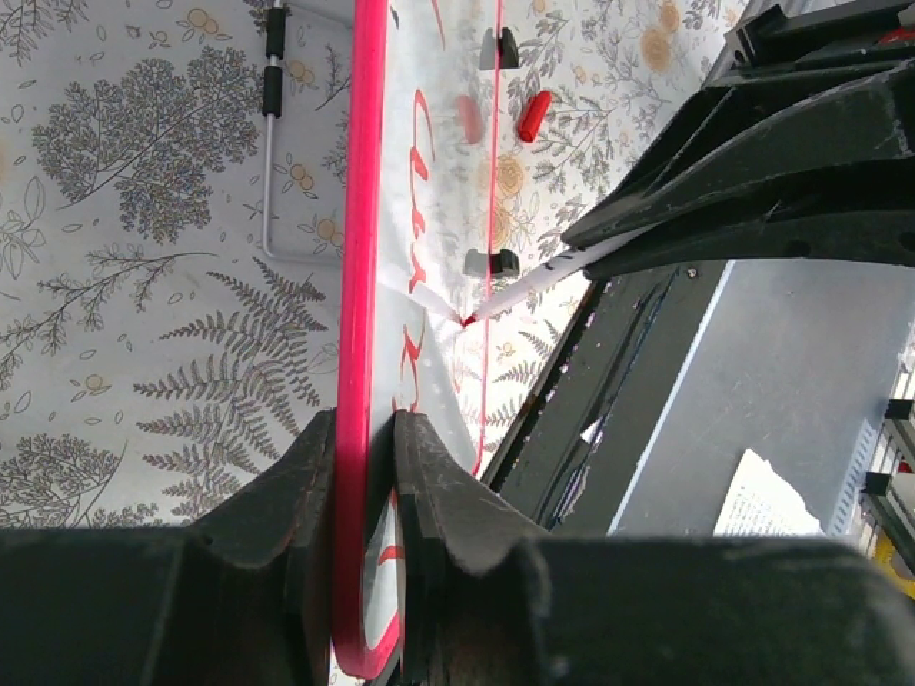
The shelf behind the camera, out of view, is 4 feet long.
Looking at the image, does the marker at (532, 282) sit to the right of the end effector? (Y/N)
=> Y
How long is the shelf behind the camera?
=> 4 feet
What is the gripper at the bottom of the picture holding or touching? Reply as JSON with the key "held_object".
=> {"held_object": "white board with a pinkish-red edge"}
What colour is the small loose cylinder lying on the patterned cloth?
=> Red
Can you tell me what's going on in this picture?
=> One dark gripper holds a white board with a pinkish-red edge over a plant-patterned cloth while another black gripper presses a red-tipped marker against it, near some red writing.
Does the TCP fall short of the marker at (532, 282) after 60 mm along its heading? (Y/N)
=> Y
